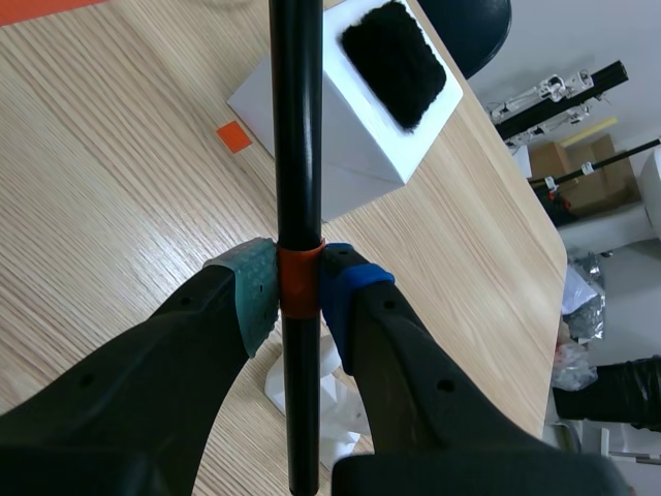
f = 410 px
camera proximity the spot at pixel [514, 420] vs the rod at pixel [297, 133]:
rod at pixel [297, 133]
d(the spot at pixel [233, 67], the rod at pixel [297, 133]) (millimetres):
224
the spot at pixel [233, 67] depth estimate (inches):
11.3
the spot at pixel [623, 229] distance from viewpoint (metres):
2.011
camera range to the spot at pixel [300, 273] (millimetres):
113
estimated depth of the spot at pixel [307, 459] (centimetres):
13.8
